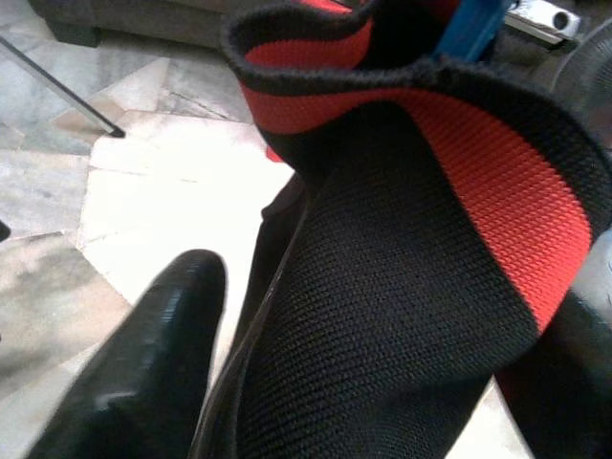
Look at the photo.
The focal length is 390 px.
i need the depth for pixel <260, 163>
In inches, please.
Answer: Around 43.1 in.
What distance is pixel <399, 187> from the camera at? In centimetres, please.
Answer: Around 6.4 cm.
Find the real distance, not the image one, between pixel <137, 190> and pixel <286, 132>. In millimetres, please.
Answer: Around 1011 mm.
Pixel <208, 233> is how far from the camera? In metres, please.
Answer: Around 0.942 m.
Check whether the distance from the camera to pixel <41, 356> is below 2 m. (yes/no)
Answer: Yes.
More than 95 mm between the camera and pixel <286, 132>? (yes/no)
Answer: No.
